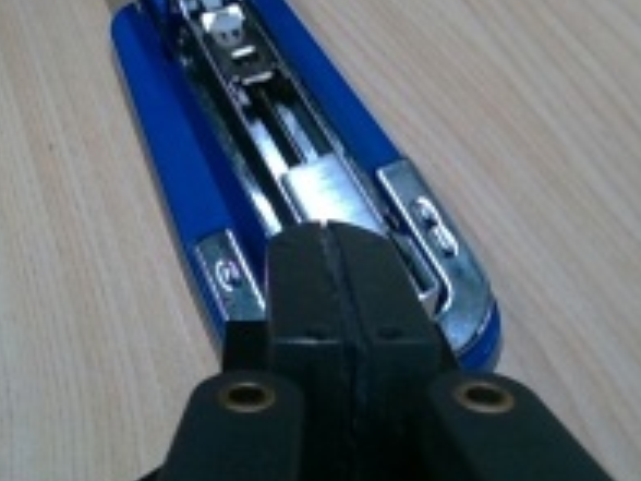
Q: How far is point (x=263, y=1) from where the picture was taken? In inches, please. Roughly is fine.
A: 8 in
Q: between point (x=511, y=400) and point (x=138, y=53) which is further from camera
A: point (x=138, y=53)
Q: Point (x=197, y=364) is how far from the camera? In inches, please. Roughly is fine.
A: 6 in
Q: Along the viewing direction, how far away is point (x=377, y=96)? In inches, please. Roughly is fine.
A: 8 in
Q: i need the depth for point (x=508, y=355)
In inches, please. Roughly is fine.
A: 6 in
